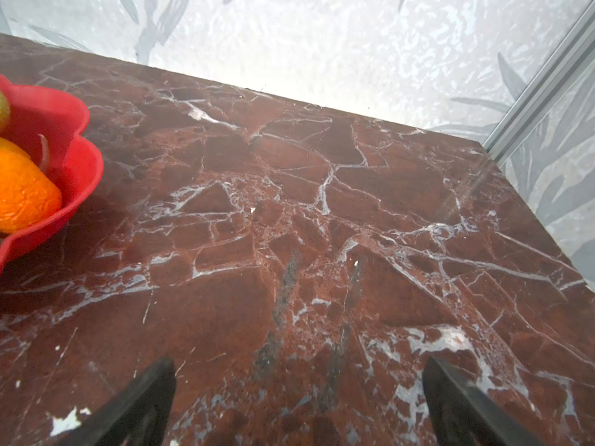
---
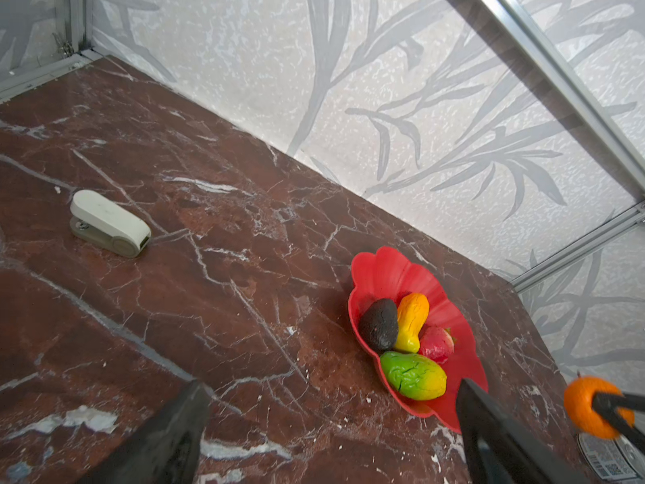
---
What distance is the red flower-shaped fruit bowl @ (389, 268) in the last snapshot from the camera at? Approx. 463 millimeters
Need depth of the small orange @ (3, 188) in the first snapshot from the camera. Approx. 142 millimeters
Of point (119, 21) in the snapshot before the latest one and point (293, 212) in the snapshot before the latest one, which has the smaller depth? Point (293, 212) in the snapshot before the latest one
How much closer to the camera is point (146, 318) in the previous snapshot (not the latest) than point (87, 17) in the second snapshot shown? 292 millimeters
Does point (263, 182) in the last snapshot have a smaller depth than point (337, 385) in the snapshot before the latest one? Nope
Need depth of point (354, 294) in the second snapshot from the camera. Approx. 361 millimeters
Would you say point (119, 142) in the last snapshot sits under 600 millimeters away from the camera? Yep
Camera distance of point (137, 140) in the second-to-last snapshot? Approx. 262 millimeters
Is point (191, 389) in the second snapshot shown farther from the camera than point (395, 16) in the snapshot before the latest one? Nope
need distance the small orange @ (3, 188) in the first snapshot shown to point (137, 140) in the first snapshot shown Approx. 135 millimeters
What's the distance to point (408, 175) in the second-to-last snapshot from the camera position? Approx. 319 millimeters
